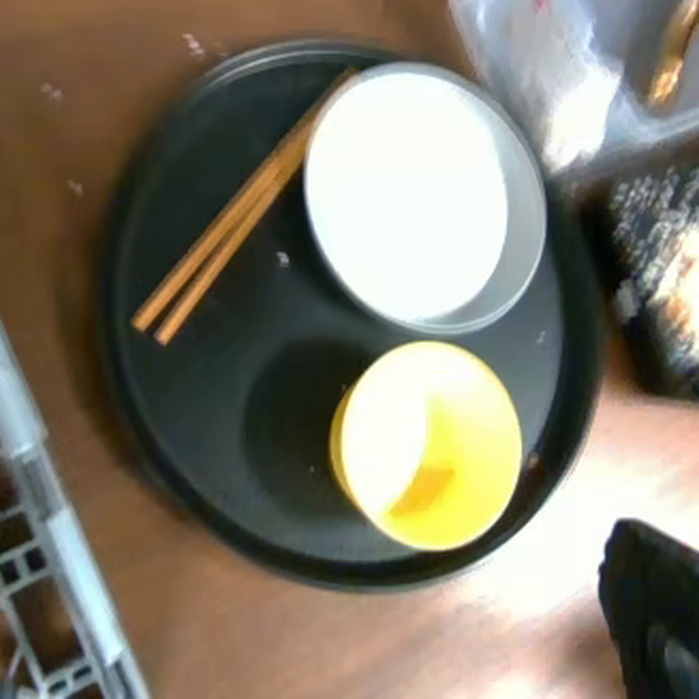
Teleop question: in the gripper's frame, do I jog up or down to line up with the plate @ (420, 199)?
down
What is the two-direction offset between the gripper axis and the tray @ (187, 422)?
left 5.2 centimeters; down 16.8 centimeters
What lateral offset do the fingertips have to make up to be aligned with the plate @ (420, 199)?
right 10.4 centimeters
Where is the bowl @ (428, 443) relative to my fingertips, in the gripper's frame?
right 10.4 centimeters; down 20.8 centimeters; forward 30.9 centimeters
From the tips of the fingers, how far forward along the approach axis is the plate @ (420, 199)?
41.2 centimeters
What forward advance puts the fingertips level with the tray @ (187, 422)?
27.5 centimeters
